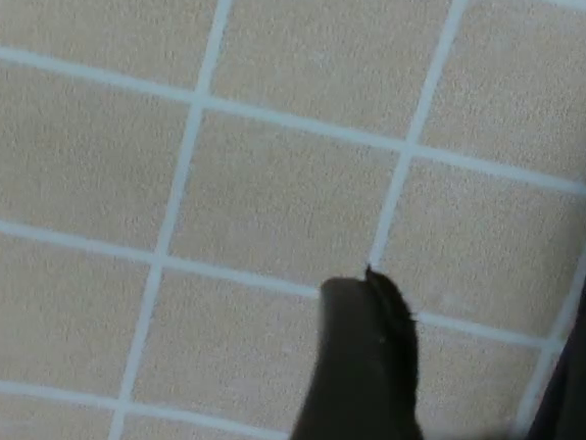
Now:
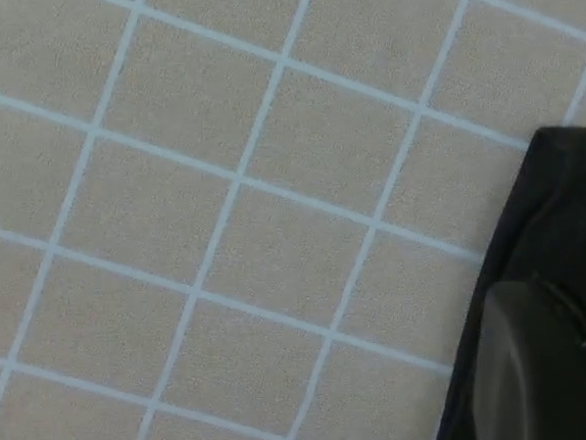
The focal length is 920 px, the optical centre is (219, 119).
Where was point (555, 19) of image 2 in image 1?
out of view
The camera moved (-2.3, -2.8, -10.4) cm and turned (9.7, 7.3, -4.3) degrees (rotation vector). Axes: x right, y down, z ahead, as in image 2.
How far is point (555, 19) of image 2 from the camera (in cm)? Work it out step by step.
Match in image 1: out of view, so can't triangulate
Depth by eye ~ 30.4 cm
